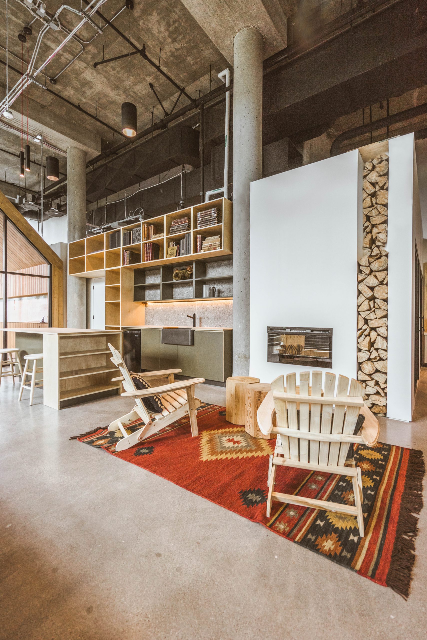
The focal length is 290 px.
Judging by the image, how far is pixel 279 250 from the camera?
4074 millimetres

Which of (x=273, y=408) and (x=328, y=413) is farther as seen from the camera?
(x=273, y=408)

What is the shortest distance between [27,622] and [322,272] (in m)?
3.77

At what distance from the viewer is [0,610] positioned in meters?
1.17

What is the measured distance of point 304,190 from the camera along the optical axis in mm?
3867

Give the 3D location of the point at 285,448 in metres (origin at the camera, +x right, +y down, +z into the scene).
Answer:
(0.43, 0.77, 1.74)

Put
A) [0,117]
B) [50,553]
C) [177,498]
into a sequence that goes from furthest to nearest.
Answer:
[0,117]
[177,498]
[50,553]

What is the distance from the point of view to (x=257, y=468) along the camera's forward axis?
2244 millimetres

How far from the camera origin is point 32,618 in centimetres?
114

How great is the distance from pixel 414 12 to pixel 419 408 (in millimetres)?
4764

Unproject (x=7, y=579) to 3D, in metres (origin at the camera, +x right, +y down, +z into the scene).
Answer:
(-0.92, 1.17, 1.31)

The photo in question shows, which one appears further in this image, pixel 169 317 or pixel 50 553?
pixel 169 317

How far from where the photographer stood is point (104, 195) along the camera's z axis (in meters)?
8.20

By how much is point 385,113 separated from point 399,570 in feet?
21.7

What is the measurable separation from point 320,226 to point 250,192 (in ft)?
4.30

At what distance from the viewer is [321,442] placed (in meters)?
1.65

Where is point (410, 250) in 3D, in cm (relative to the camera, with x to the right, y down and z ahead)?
(223, -79, 329)

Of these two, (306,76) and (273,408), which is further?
(306,76)

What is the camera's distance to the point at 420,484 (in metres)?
2.02

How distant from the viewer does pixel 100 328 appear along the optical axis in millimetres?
7699

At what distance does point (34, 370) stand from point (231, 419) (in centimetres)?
280

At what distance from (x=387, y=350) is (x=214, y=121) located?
16.1 feet

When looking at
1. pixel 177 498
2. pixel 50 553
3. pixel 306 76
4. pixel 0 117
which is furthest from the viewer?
pixel 0 117
